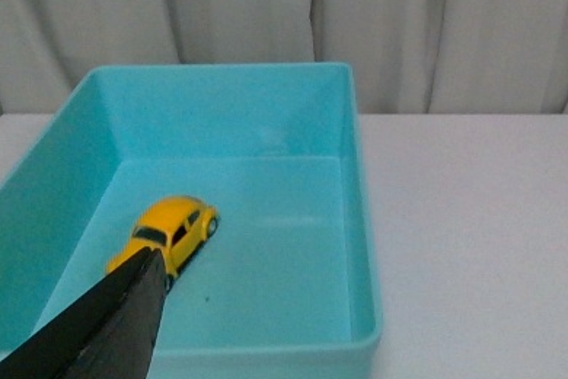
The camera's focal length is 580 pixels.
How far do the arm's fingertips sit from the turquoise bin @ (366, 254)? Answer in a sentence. The fingertips are 21.7 centimetres from the turquoise bin @ (366, 254).
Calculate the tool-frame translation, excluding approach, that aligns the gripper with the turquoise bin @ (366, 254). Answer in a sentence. The in-plane displacement from the gripper axis to the turquoise bin @ (366, 254) amounts to 0.7 centimetres to the right and 14.6 centimetres down.
